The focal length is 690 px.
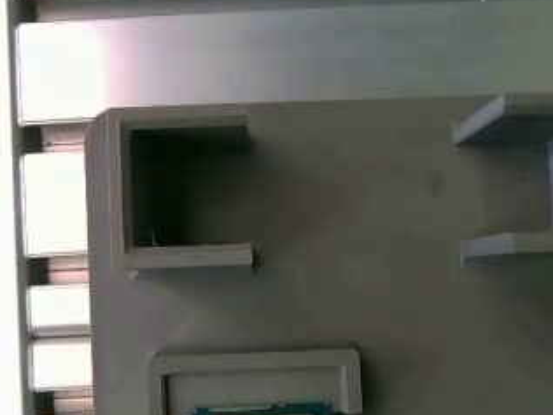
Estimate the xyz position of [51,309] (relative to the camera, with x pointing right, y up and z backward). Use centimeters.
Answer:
(-6.7, -3.0, -20.3)

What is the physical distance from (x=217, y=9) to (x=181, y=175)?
5.4 cm

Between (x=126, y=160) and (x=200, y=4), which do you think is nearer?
(x=126, y=160)

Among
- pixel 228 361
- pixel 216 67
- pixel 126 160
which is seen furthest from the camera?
pixel 216 67

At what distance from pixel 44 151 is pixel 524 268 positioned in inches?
5.80

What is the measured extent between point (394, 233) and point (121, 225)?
8.2cm

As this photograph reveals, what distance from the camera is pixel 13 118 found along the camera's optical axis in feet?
0.683

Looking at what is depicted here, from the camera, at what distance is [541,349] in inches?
7.91

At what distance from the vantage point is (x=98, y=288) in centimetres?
19.8

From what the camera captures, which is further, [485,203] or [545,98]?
[485,203]

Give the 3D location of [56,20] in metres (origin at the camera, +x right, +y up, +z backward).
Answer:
(-0.068, 0.058, -0.214)

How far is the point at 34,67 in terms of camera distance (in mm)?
209

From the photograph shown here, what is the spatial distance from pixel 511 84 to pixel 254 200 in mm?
85

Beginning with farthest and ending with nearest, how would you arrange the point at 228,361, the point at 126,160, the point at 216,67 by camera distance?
the point at 216,67 → the point at 228,361 → the point at 126,160

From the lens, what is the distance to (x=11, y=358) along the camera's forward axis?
0.201 meters

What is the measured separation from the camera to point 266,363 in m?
0.186

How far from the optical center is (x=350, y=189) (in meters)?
0.203

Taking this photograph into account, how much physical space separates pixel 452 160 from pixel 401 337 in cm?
5.4

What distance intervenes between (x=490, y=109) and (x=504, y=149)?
35 mm

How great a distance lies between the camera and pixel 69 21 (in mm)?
211

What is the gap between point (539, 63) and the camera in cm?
21.4

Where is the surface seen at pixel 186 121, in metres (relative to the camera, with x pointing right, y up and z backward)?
(-0.022, 0.020, -0.166)
